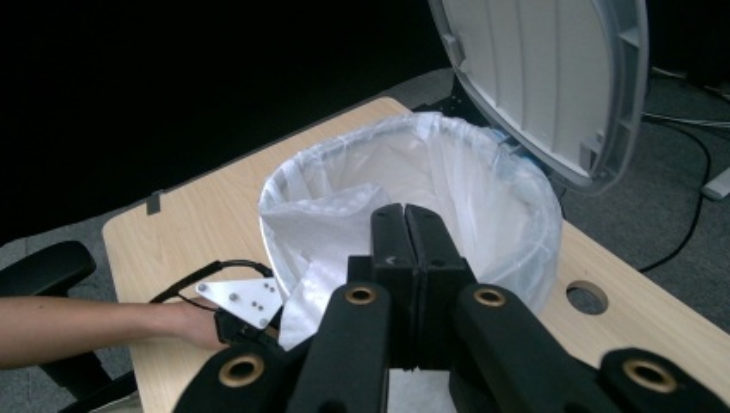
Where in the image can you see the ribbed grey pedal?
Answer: No ribbed grey pedal in view
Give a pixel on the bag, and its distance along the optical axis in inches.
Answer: <482, 184>, 12.9 inches
